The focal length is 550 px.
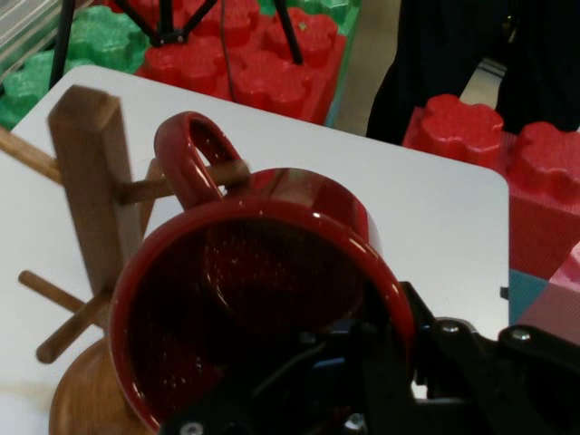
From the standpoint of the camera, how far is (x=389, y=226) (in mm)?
624

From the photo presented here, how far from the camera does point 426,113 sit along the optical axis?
33.02 inches

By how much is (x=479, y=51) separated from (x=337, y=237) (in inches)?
35.76

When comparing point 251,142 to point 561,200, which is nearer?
point 251,142

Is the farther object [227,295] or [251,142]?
[251,142]

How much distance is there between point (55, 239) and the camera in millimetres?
562

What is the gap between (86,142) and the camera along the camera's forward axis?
0.220 meters

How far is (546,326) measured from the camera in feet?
3.212

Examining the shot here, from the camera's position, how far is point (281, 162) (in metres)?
0.673

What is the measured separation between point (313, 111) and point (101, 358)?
546 millimetres

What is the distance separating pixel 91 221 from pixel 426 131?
0.639m

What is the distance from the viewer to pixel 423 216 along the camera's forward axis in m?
0.639

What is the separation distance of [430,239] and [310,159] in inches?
7.00

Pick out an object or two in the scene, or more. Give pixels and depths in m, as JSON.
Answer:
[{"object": "peg", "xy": [149, 190], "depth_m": 0.249}]

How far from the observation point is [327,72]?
96.6 cm

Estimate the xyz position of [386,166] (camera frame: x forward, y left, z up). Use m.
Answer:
(0.688, -0.120, 0.064)

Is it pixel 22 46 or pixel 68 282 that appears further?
pixel 22 46

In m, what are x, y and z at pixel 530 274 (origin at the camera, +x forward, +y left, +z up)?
(0.905, -0.393, -0.094)
